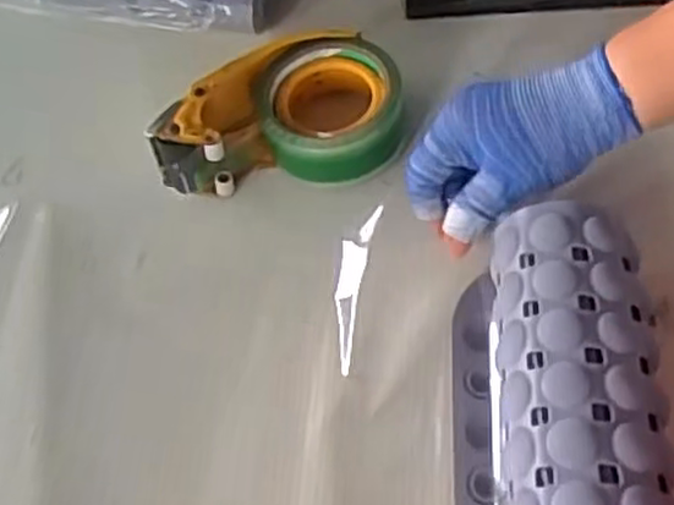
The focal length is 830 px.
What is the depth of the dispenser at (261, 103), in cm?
55.4
